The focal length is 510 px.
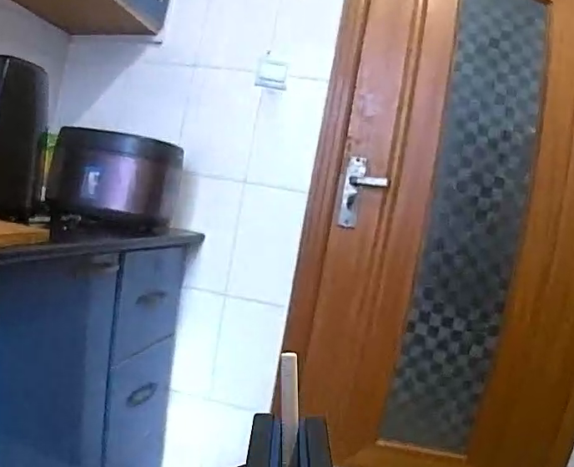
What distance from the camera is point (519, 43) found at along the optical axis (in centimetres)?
123.6

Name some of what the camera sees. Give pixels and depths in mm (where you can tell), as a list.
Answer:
- wooden door (472,191): 1265 mm
- thin pale wooden chopstick (289,392)

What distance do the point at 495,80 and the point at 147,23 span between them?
3.051 feet

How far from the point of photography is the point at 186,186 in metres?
1.365

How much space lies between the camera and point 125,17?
1219mm

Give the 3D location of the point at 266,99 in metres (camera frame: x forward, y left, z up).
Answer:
(1.332, 0.054, 0.354)

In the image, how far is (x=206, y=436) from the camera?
4.506ft

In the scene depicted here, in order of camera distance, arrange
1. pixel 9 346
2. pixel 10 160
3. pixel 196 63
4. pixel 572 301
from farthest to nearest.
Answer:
pixel 196 63 → pixel 572 301 → pixel 10 160 → pixel 9 346

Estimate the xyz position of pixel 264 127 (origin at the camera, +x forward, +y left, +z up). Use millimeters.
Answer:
(1334, 58, 278)

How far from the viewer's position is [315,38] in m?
1.312

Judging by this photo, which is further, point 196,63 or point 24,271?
point 196,63

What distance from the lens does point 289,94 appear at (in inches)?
52.11

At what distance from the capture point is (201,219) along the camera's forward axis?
1361mm

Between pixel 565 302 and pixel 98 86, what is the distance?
142.9 centimetres

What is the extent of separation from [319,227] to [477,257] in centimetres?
41.5

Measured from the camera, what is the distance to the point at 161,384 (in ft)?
4.274

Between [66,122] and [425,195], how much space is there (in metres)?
1.037

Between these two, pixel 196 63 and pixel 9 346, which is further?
pixel 196 63
